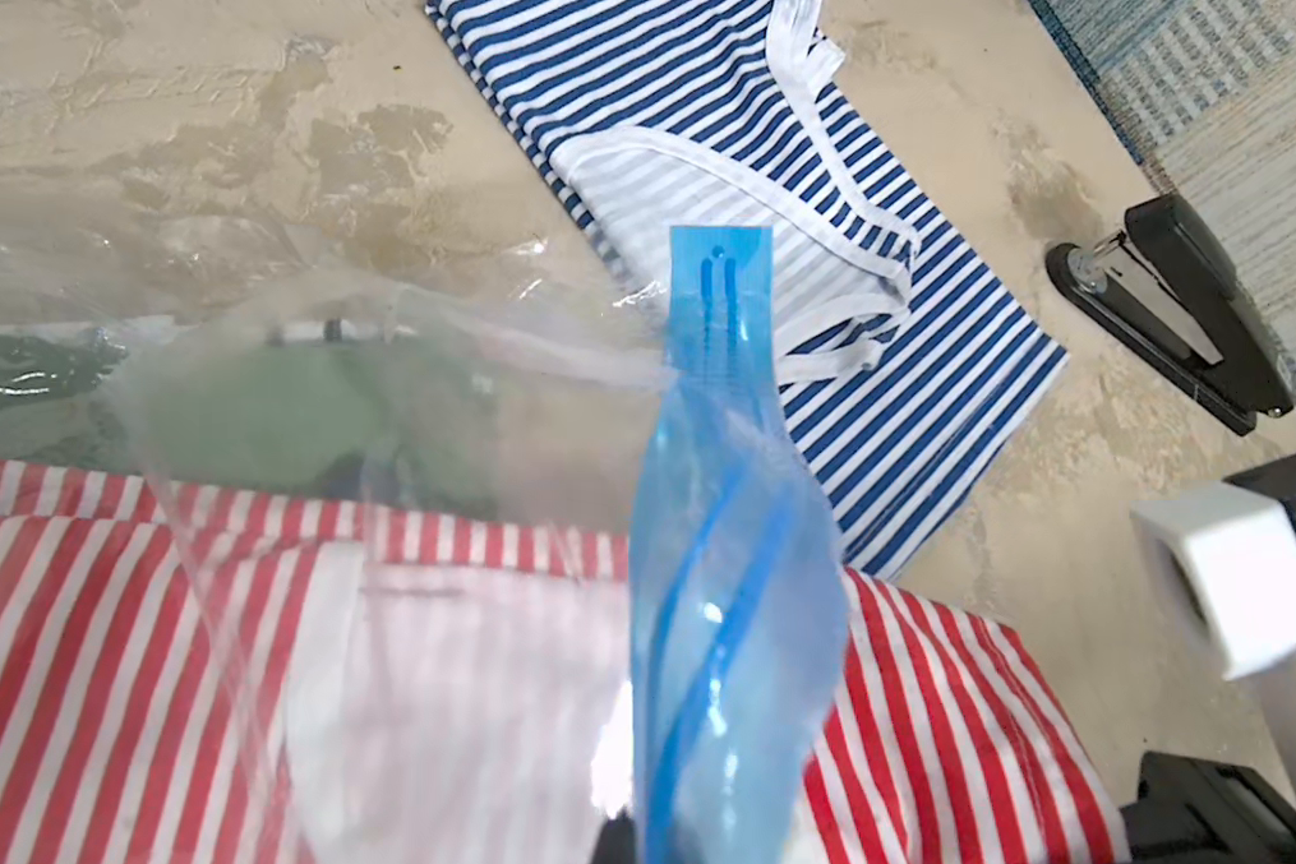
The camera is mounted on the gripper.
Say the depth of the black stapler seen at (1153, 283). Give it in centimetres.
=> 46.7
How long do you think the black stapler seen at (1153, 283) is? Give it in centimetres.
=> 13.0
